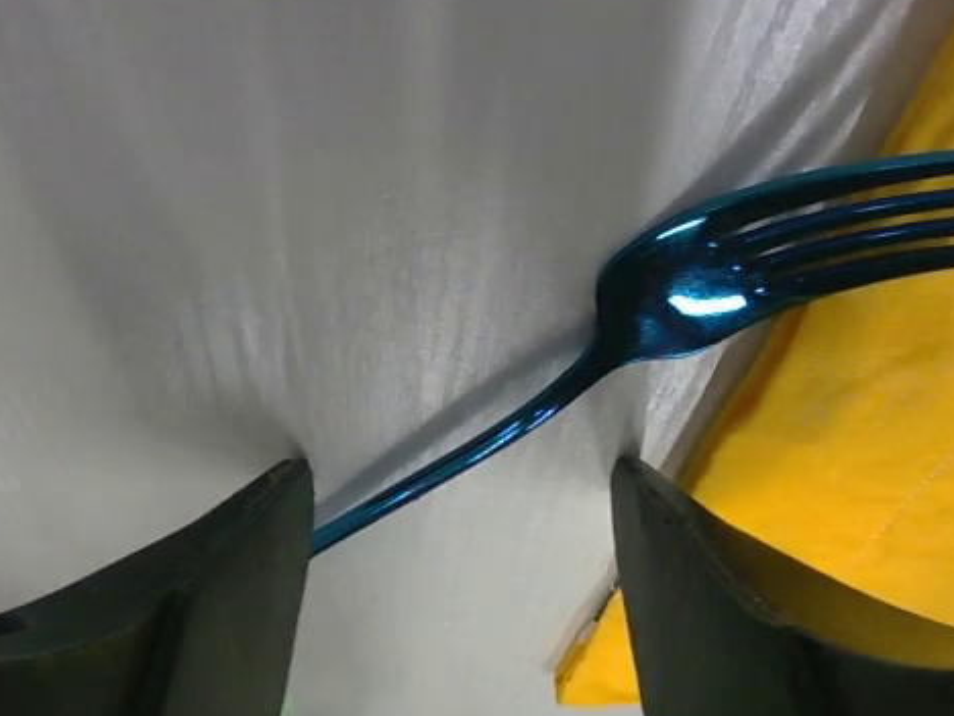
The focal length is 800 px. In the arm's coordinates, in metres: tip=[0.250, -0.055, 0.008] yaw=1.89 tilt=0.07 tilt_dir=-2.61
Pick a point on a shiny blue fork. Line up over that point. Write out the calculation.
Shiny blue fork: pixel (690, 286)
Where the gripper would land: (459, 481)
Offset right in the image: about 0.032 m
Offset up in the image: about 0.052 m
Image right, in the arm's axes = (cos(yaw), sin(yaw)) = (cos(1.89), sin(1.89)) = (-0.314, 0.949)
Image up, in the arm's axes = (-sin(yaw), cos(yaw)) = (-0.949, -0.314)
Move = offset right * image right + offset up * image up = 0.032 * (-0.314, 0.949) + 0.052 * (-0.949, -0.314) = (-0.059, 0.014) m
Target = tip + move = (0.250, -0.055) + (-0.059, 0.014) = (0.191, -0.041) m
Distance to move = sqrt((-0.059)^2 + 0.014^2) = 0.061 m
Lined up to begin with (within 0.02 m)? 0.061 >= 0.02, so no
